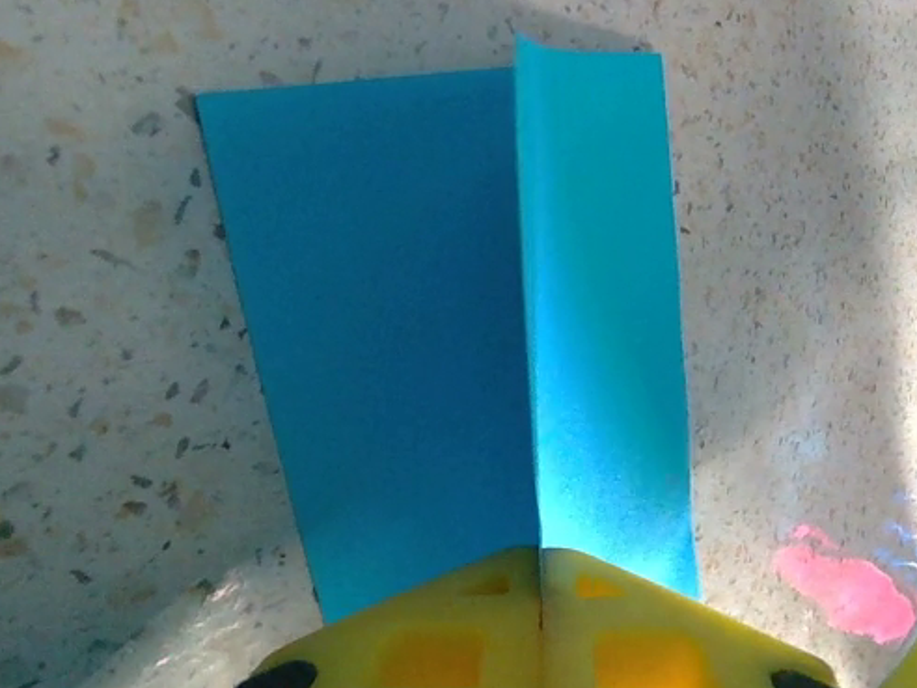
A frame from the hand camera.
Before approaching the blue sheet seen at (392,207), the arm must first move 2.3 centimetres to the left and 3.9 centimetres up.
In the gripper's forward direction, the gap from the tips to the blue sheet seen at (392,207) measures 3.6 centimetres.
